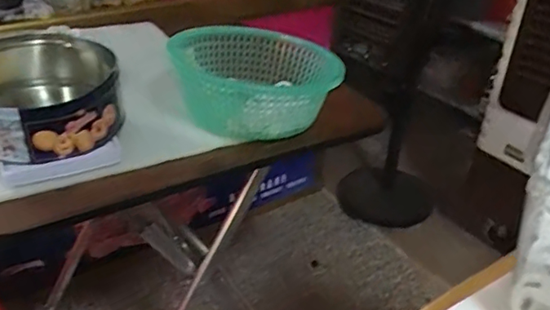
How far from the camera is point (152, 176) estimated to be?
0.68m

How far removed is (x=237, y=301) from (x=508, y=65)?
0.93m

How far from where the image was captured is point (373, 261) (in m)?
1.55

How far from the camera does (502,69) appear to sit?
1357 mm

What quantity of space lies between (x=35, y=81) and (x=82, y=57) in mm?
85

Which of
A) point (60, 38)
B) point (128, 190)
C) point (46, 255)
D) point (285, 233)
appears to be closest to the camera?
point (128, 190)

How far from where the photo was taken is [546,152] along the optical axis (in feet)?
1.62

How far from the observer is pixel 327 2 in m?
1.62

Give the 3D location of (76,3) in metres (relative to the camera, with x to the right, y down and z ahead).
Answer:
(-0.434, -0.331, 1.173)

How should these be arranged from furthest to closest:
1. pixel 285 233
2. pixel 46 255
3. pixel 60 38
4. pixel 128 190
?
pixel 285 233 → pixel 46 255 → pixel 60 38 → pixel 128 190

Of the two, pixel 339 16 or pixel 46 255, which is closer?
pixel 46 255

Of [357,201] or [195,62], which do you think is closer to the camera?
[195,62]

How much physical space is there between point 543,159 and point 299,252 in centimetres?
113.5

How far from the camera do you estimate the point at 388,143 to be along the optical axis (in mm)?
1722

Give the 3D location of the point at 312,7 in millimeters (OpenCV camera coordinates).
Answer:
(110, -438, 1595)

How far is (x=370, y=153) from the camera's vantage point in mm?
1746

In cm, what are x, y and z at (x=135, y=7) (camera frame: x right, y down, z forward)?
(-31.0, -32.6, 118.9)

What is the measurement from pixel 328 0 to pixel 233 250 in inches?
31.30

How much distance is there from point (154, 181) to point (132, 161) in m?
0.04

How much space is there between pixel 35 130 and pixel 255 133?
265mm

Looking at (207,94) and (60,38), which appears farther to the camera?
(60,38)

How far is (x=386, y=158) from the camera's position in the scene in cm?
173.3

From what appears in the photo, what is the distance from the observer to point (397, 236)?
1.68 m
